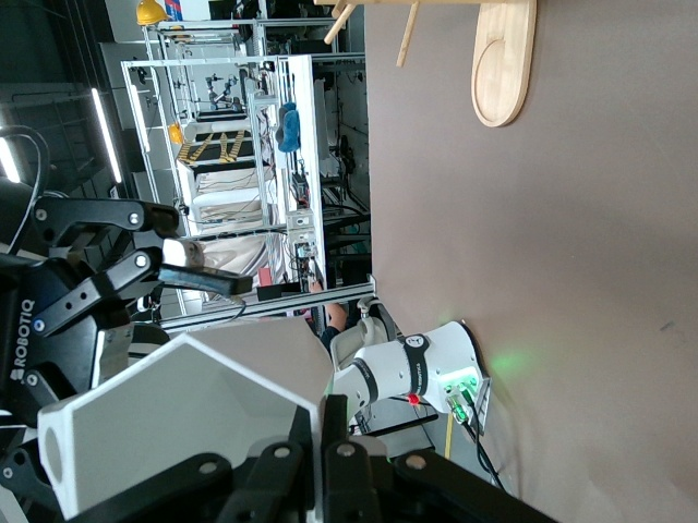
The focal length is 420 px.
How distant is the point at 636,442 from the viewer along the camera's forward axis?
537mm

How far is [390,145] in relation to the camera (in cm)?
125.3

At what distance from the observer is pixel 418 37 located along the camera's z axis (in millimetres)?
969

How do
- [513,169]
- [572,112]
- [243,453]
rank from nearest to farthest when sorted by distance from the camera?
[243,453], [572,112], [513,169]

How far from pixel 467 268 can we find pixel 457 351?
0.604 ft

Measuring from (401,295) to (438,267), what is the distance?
0.340 meters

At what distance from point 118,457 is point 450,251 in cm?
88.4

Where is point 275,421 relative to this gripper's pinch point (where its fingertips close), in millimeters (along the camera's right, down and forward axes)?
(-28, 21, 51)

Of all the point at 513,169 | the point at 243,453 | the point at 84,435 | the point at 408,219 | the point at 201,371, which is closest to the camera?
the point at 84,435

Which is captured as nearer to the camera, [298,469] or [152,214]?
[298,469]

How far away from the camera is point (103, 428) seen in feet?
0.507

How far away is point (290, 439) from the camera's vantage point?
5.01 inches

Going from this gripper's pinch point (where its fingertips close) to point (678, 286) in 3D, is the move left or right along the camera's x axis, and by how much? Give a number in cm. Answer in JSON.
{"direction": "right", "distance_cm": 36.3}

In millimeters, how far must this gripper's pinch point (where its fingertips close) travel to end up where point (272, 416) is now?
61

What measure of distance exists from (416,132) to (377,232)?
20.52 inches

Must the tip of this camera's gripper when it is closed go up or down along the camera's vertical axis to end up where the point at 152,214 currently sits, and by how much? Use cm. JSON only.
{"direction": "up", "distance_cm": 9.0}

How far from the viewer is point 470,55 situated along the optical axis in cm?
76.9

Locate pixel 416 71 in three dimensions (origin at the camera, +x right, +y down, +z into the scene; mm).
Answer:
(154, -459, 1004)

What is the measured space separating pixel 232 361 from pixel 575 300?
0.585 m

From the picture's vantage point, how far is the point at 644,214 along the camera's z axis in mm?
477

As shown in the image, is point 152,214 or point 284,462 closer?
point 284,462

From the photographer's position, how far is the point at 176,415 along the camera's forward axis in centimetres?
17.7

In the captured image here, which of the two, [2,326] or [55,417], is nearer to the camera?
[55,417]

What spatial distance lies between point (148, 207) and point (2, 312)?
10.9 centimetres

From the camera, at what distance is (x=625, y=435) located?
1.816 feet

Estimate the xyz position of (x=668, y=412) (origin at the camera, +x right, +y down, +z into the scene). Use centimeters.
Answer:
(36.8, 17.4, 48.6)

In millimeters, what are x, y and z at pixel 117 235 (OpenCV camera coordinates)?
(-152, -18, 272)
